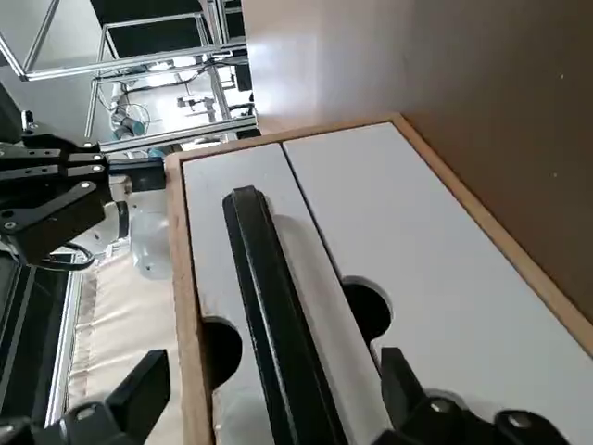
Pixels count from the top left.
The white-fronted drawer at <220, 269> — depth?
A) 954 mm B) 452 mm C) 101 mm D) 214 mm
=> D
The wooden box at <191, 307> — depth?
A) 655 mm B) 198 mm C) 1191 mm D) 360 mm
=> B
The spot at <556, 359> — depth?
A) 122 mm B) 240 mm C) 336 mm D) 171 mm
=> D
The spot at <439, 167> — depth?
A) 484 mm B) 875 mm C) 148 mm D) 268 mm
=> D
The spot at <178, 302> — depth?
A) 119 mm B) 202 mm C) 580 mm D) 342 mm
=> B
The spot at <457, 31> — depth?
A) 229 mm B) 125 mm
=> A
